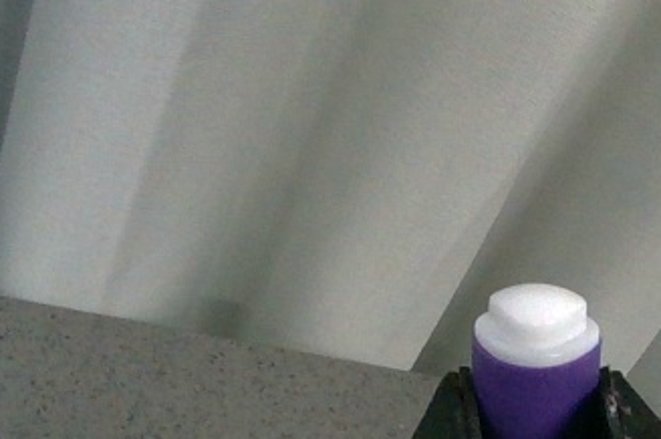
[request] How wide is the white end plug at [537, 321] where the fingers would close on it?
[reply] About 0.5 inches.
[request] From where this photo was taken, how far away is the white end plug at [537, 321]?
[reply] Around 3.5 inches.
